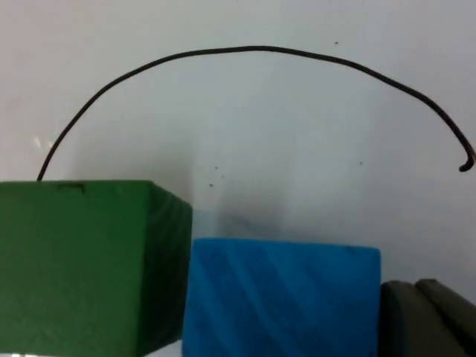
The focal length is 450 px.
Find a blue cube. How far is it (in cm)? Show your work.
Position in the image: (282, 297)
Edges: (188, 297), (379, 297)
Span in pixels = 379 - 188 = 191 px
True span ~ 4.8 cm
Depth = focal length * true span / span in pixels = 450 * 4.8 / 191 = 11.3 cm
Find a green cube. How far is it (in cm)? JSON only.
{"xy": [81, 267], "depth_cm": 12.5}
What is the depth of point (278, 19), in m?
0.187
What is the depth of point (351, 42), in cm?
18.1
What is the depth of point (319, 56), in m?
0.180
